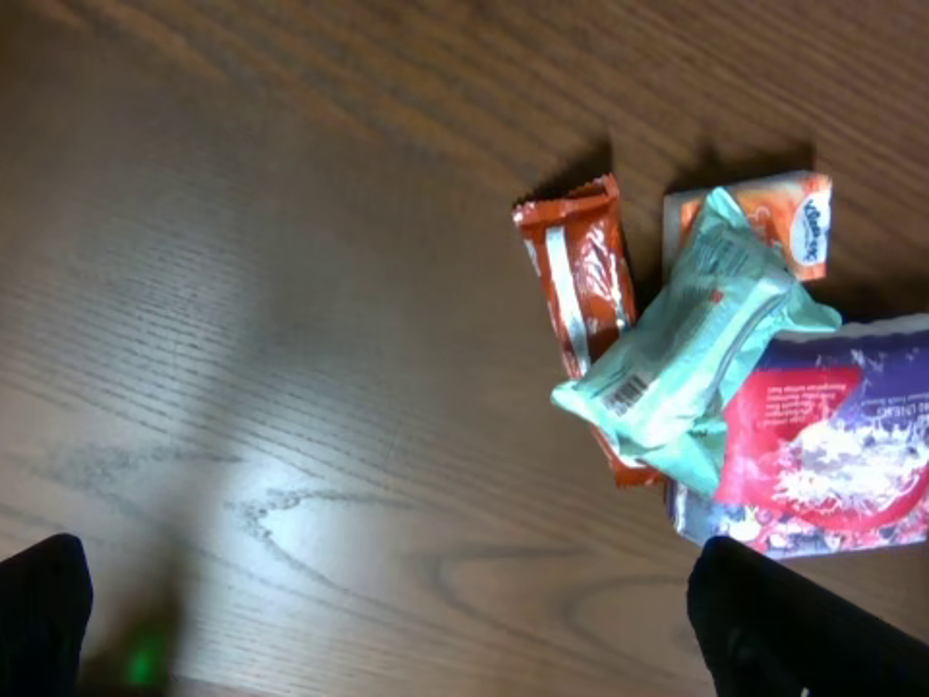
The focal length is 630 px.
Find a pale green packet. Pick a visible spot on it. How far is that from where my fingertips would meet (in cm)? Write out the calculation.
Where the fingertips would meet: at (381, 572), depth ~ 9.5 cm
Pale green packet: at (651, 393), depth ~ 28.5 cm
Forward = object depth - fingertip depth = 28.5 - 9.5 = 19.0 cm
Right of the fingertips ~ 12.1 cm
Down from the fingertips ~ -1.4 cm
Total distance = sqrt(forward**2 + right**2 + down**2) = sqrt(19.0**2 + 12.1**2 + (-1.4)**2) = 22.6 cm
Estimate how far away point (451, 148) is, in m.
0.302
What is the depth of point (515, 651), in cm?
41.9
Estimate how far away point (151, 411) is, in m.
0.335
